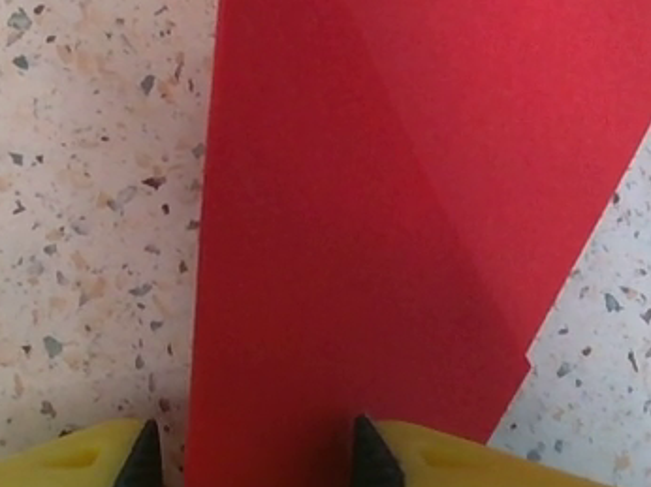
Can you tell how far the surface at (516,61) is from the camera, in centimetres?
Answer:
The camera is 13.5 centimetres from the surface at (516,61).
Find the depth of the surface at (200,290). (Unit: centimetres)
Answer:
The surface at (200,290) sits about 10.5 centimetres away.
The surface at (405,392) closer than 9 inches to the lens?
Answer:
Yes
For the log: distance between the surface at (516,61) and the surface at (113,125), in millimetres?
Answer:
Around 73 millimetres.
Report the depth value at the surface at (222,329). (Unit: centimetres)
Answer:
Around 10.3 centimetres.
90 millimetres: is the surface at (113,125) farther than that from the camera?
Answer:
Yes
